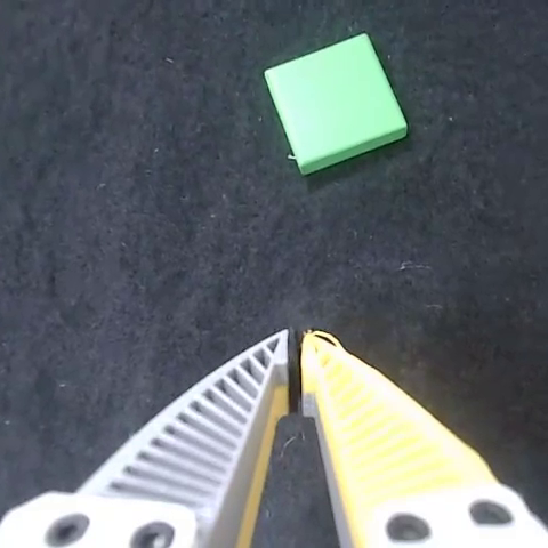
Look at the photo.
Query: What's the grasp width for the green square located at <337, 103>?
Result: 1.4 in
